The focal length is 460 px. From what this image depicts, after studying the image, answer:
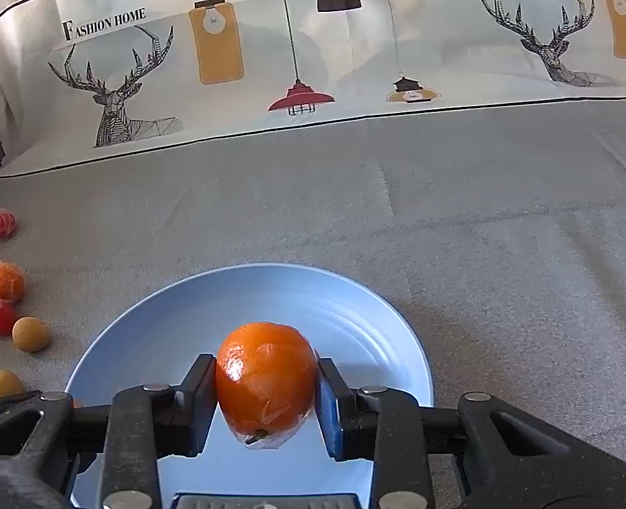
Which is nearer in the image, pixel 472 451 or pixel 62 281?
pixel 472 451

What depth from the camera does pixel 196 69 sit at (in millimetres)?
578

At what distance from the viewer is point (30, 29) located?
526 mm

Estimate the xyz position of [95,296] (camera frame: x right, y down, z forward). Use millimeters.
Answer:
(-169, 33, 337)

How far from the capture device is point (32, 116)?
583 mm

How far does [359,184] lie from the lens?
40.9cm

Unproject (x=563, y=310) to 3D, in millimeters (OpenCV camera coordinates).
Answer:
(162, 35, 270)

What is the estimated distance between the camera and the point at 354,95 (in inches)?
21.74

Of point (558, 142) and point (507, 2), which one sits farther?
point (507, 2)

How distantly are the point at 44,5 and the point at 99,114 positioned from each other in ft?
0.63

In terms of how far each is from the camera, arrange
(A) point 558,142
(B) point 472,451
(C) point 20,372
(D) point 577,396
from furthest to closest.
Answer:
(A) point 558,142 > (C) point 20,372 > (D) point 577,396 > (B) point 472,451

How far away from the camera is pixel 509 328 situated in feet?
0.88

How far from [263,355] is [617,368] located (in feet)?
0.73

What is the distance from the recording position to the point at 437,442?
0.09 metres

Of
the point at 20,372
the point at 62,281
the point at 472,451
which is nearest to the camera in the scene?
the point at 472,451

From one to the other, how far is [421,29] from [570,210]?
0.34 m

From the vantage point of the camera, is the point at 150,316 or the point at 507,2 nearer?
the point at 150,316

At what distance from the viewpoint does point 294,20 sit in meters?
0.55

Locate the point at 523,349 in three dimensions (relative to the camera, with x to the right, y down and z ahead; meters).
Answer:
(0.125, 0.055, 0.253)

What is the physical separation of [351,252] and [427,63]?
14.20 inches

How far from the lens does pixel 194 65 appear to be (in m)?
0.58

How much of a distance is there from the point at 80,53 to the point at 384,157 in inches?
17.96

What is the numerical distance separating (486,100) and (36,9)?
2.031 ft
